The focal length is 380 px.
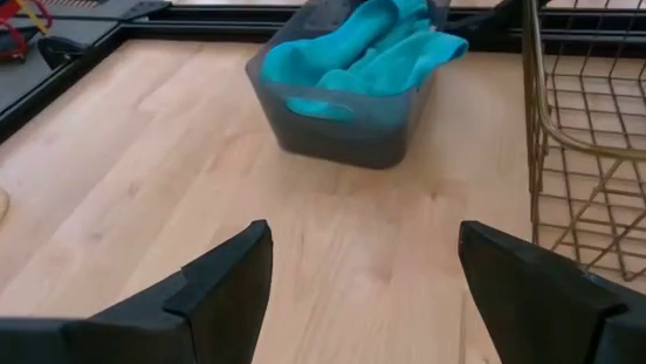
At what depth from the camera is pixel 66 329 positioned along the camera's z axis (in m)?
0.036

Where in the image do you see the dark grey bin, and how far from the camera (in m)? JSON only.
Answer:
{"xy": [339, 128], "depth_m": 0.302}

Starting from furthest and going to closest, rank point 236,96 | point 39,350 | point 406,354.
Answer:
point 236,96 → point 406,354 → point 39,350

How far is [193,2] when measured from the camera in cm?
60.3

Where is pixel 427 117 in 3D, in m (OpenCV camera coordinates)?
(0.100, -0.062, 0.361)

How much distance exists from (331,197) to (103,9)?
3.733 meters

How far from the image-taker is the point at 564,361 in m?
0.065

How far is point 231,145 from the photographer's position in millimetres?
370

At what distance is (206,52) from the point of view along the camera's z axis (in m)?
0.504

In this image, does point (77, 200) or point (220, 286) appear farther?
point (77, 200)

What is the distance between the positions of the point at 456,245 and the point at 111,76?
0.470 metres

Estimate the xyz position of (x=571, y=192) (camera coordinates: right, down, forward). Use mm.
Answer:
(189, 8, 281)

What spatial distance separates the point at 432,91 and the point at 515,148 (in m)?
0.105

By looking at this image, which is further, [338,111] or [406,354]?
[338,111]

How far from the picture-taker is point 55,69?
1.586 feet

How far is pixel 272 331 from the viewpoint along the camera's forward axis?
0.242 metres

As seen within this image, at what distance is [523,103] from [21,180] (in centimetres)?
49.3

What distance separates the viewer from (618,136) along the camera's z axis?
1.027ft
